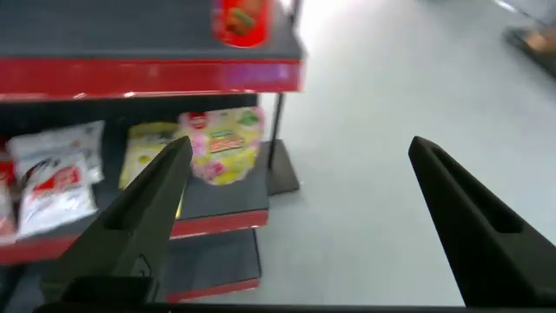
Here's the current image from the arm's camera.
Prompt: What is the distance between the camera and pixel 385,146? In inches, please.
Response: 64.0

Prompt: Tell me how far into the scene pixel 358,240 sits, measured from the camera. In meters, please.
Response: 1.263

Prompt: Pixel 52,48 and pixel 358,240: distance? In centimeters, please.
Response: 122.8

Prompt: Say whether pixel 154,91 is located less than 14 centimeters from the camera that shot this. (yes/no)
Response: No

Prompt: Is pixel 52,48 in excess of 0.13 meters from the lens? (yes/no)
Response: Yes

